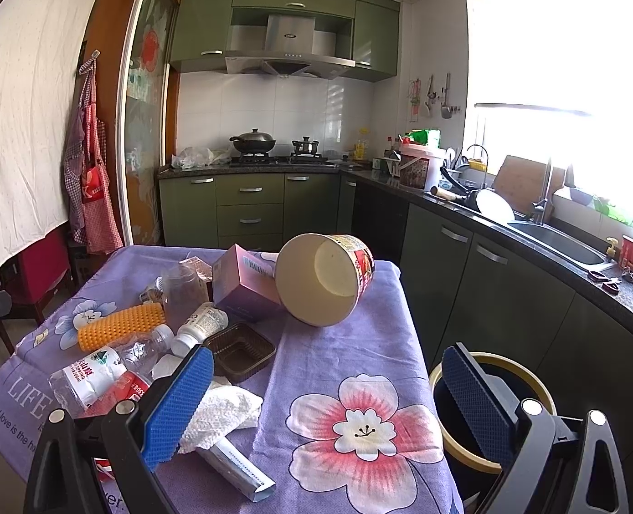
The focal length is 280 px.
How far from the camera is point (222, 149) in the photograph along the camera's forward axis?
6.960ft

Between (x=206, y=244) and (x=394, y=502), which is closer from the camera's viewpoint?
(x=394, y=502)

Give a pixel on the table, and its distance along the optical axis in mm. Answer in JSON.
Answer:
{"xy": [384, 333], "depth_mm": 384}

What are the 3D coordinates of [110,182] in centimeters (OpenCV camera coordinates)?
(-99.8, -37.5, 106.5)

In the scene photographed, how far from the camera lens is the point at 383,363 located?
331mm

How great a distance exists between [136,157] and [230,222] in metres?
0.806

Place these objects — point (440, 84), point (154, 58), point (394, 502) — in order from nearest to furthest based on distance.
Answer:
point (394, 502)
point (154, 58)
point (440, 84)

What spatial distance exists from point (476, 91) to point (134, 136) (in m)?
2.003

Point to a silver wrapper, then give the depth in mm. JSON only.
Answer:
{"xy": [240, 470], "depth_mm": 166}

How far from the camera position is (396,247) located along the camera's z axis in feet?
4.254

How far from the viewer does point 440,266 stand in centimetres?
97.9

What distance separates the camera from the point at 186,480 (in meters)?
0.167

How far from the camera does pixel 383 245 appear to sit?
4.644 feet

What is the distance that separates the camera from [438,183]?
1.225m

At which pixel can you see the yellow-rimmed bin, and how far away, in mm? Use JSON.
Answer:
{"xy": [532, 381], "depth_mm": 333}

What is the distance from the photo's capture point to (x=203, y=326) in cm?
31.9

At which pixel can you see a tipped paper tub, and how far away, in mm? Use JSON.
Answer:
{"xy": [322, 281], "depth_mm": 385}

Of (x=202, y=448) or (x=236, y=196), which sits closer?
(x=202, y=448)

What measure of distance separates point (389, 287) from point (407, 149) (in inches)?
37.67

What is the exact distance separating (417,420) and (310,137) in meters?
2.376

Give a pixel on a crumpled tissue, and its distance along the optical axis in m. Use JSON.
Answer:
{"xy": [222, 413], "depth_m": 0.211}

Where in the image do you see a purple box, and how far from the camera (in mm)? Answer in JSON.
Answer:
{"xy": [247, 285], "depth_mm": 343}

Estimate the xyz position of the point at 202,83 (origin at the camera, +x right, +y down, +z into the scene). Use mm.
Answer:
(-945, -1449, 1870)
